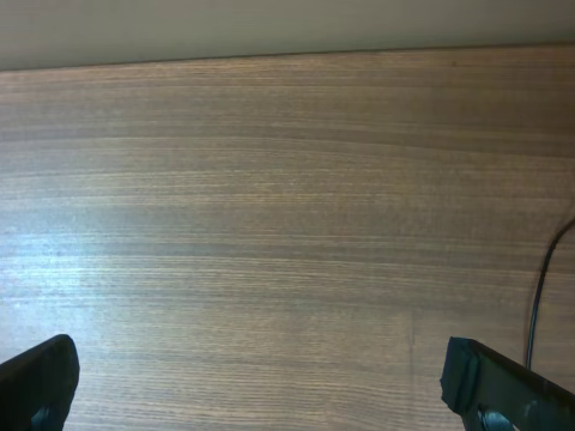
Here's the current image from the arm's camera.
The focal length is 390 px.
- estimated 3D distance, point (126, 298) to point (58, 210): 12.8 centimetres.
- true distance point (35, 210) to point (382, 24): 42.4 centimetres.
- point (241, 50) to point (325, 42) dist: 9.6 centimetres.
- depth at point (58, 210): 40.6 centimetres.
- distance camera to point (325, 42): 43.2 centimetres.
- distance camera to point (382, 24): 41.4 centimetres.
